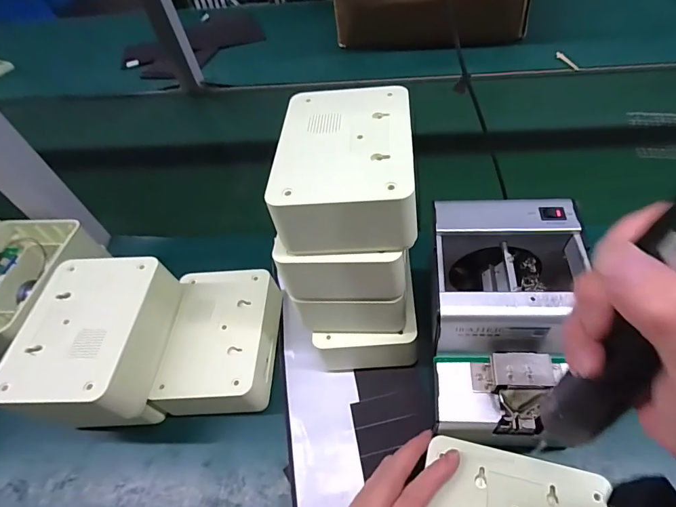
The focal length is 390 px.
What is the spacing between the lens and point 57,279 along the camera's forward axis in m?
0.41

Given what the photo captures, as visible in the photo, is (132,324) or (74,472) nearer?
(132,324)

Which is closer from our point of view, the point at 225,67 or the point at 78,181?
the point at 78,181

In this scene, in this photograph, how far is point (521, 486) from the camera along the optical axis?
11.32 inches

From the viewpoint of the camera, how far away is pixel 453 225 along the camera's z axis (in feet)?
1.09

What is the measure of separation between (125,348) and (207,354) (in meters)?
0.07

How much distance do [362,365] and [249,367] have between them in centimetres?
10.9

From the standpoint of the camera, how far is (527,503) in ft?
0.92

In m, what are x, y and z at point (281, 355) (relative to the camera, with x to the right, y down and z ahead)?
(-0.059, 0.112, 0.439)

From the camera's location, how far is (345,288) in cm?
32.2

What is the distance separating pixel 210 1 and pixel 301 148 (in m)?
1.14

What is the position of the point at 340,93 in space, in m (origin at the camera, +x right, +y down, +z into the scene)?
(0.003, -0.140, 0.346)

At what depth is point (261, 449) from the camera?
384mm

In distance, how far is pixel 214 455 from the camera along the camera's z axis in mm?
391

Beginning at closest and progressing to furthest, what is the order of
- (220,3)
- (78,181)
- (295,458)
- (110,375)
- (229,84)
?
(110,375), (295,458), (78,181), (229,84), (220,3)

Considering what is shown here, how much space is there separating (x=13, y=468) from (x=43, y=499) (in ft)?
0.16

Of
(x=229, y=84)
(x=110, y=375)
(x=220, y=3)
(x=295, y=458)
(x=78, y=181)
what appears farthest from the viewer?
(x=220, y=3)

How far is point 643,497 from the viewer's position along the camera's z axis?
193mm

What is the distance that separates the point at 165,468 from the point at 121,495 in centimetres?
4.0

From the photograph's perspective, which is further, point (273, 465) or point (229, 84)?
point (229, 84)

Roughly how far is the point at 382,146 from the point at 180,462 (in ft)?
1.15

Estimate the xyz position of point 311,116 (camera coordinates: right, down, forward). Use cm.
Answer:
(-2.0, -11.1, 32.4)

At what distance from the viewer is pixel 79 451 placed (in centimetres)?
40.8
